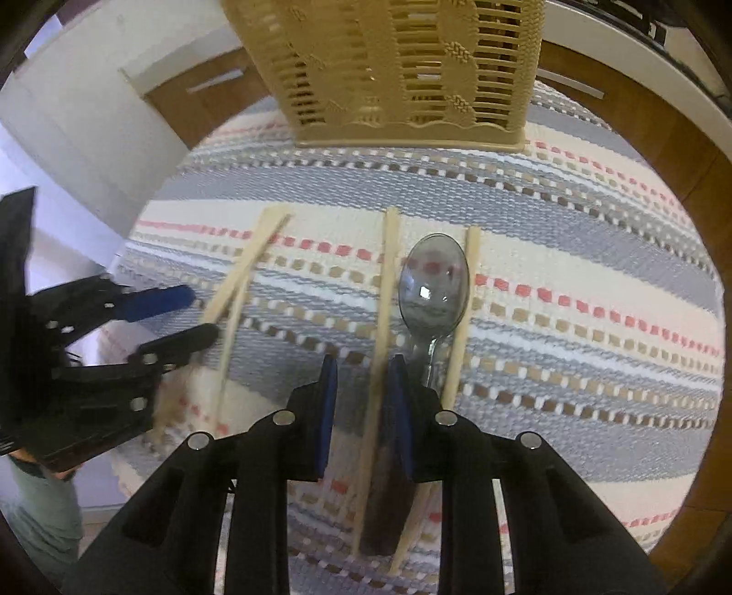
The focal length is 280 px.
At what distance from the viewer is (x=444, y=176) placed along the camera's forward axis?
0.166m

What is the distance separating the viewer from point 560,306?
0.125 meters

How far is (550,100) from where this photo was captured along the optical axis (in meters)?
0.176

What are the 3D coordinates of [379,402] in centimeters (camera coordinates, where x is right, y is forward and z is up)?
(0.7, 13.1, -5.1)

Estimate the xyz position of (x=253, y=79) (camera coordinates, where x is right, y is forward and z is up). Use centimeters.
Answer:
(-17.0, 30.8, 33.3)

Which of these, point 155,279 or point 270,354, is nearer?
point 270,354

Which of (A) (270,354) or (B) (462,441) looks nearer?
(B) (462,441)

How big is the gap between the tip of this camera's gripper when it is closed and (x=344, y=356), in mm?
19

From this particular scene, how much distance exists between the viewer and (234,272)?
17.5 centimetres

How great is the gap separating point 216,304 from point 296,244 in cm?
6.7

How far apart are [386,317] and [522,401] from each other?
0.082m

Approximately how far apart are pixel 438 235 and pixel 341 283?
0.196 ft

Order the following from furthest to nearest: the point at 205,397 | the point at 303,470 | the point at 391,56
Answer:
the point at 205,397
the point at 391,56
the point at 303,470

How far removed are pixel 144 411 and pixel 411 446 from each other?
0.386ft

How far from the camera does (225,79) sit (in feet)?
0.989

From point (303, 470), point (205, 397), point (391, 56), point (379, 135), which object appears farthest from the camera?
point (379, 135)

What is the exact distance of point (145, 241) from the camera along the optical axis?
0.222 m

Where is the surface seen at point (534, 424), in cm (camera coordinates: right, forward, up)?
(8.3, 11.0, -6.2)

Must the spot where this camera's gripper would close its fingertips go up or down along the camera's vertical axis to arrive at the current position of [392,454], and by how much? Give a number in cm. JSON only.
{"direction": "down", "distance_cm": 3.9}

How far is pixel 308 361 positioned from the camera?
0.477 ft

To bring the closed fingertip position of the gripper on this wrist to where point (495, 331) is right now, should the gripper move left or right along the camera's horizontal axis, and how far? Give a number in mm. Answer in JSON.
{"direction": "right", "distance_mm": 64}

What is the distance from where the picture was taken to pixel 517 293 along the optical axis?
13.3cm

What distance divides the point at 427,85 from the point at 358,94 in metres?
0.045

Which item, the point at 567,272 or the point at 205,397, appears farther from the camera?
the point at 205,397

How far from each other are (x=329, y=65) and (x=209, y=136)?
21.8 cm

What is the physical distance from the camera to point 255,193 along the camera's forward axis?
0.199 m

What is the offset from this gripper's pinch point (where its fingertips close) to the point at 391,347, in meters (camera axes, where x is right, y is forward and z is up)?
(0.012, 0.010, 0.012)
